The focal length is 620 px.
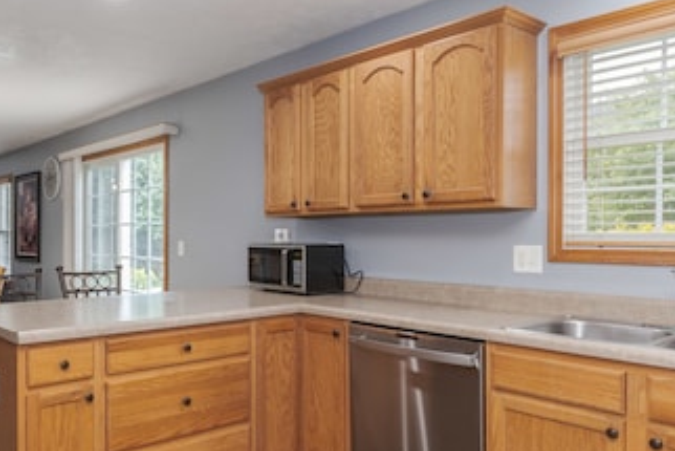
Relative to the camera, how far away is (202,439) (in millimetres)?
2525

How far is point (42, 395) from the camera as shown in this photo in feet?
6.49

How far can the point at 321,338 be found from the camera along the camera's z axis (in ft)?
9.37

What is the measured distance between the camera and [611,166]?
2.75 meters

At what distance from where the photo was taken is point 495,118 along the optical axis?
2.68 metres

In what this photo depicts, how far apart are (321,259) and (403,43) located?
1128 millimetres

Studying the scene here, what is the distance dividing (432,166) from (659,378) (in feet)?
3.97

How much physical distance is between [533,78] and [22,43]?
2.73 m

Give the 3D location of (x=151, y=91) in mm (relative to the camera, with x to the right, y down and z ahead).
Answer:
(-1445, -1043, 4635)

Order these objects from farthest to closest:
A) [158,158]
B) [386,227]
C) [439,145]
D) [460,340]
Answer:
1. [158,158]
2. [386,227]
3. [439,145]
4. [460,340]

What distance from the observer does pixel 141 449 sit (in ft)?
7.55

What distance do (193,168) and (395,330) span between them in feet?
8.13

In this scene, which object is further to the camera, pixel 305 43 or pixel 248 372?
pixel 305 43

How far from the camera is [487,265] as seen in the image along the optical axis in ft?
9.93

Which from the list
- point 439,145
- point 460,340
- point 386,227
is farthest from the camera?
point 386,227

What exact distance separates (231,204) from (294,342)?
61.5 inches

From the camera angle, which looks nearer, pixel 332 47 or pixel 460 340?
pixel 460 340

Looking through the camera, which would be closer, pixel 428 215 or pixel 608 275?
pixel 608 275

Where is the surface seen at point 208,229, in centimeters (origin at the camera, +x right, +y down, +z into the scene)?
(-95, 3, 441)

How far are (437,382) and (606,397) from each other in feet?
1.86

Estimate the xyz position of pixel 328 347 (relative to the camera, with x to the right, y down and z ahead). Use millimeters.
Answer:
(-59, 550, 2825)

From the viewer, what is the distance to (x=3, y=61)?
369 centimetres

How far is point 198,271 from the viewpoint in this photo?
451 centimetres
